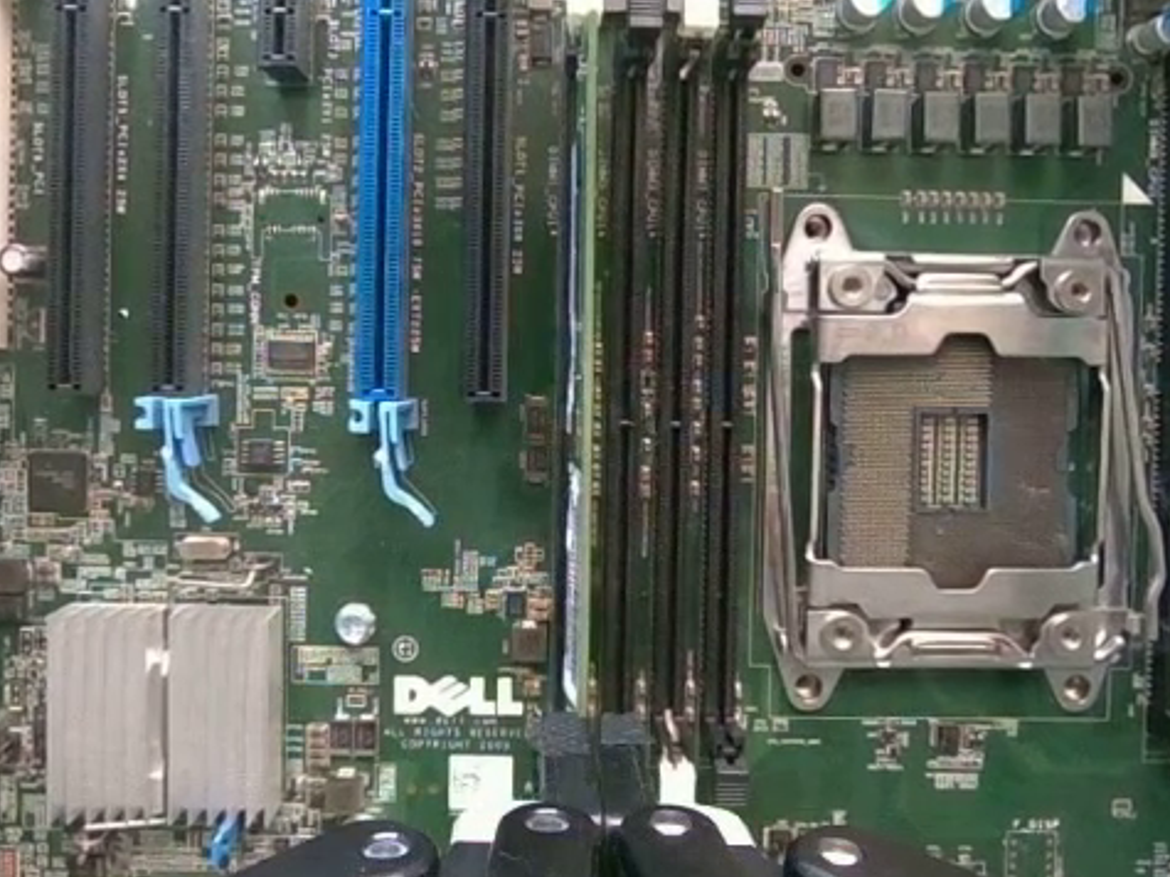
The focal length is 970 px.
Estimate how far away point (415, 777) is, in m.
0.202
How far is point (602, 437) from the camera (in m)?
0.198
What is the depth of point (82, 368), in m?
0.191
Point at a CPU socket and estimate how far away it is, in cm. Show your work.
Location: (949, 422)
Opposite edges: (949, 667), (953, 253)
Size in pixels = √((953 − 949)² + (667 − 253)²) = 414 px
Actual size ≈ 8.5 cm
Depth = focal length × actual size / size in pixels = 970 × 8.5 / 414 = 19.9 cm
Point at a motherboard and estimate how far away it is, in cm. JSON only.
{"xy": [461, 267], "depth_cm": 20.1}
